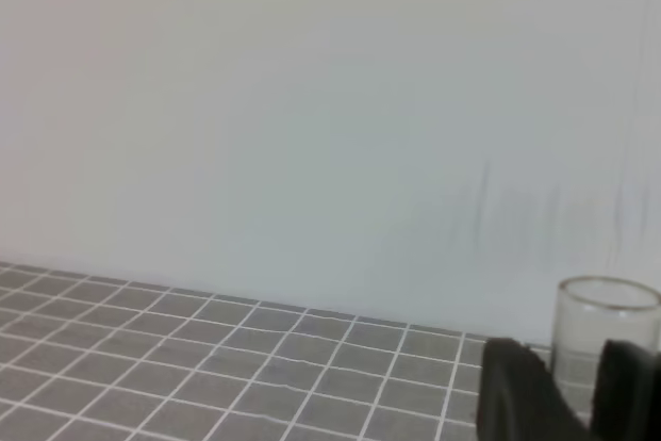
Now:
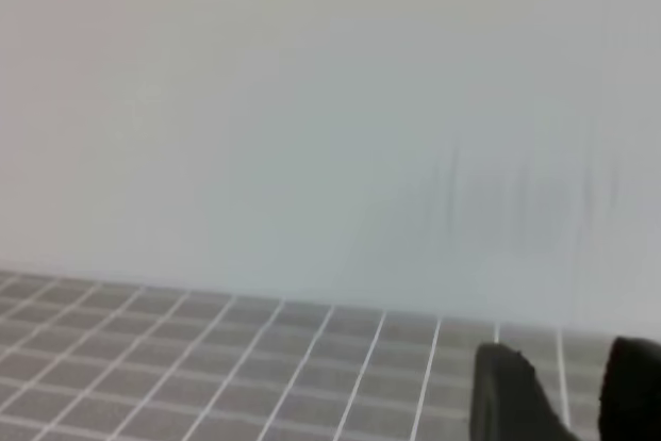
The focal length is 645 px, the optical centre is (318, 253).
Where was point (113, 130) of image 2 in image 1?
[149, 132]
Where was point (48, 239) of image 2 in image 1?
[79, 236]
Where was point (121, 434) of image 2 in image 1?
[146, 428]
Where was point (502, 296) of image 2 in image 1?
[527, 314]
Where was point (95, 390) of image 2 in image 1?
[120, 384]
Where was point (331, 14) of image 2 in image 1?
[371, 27]
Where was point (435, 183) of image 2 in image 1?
[465, 198]
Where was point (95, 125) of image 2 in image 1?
[132, 126]
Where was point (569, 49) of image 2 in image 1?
[606, 71]
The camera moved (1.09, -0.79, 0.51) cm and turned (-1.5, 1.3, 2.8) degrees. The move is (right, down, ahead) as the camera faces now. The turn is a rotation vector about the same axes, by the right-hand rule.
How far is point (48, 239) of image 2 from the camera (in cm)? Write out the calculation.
Match in image 1: (79, 236)
Lens distortion: small
Corrected for the turn = (79, 236) rotated by (1.5, -1.3, -2.8) degrees = (61, 231)
Shift in x = 61 - 48 = 13 px
Pixels from centre = 61 - 318 = -257 px
Depth = (focal length · move right - pixels from centre · move ahead) / shift = (645 · 1.09 - (-257) · 0.51) / 13 = (703.05 - (-131.07)) / 13 = 834.12 / 13 = 64.2 cm
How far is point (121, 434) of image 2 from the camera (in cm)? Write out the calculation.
Match in image 1: (146, 428)
Lens distortion: small
Corrected for the turn = (146, 428) rotated by (1.5, -1.3, -2.8) degrees = (140, 420)
Shift in x = 140 - 121 = 19 px
Pixels from centre = 140 - 318 = -178 px
Depth = (focal length · move right - pixels from centre · move ahead) / shift = (645 · 1.09 - (-178) · 0.51) / 19 = (703.05 - (-90.78)) / 19 = 793.83 / 19 = 41.8 cm
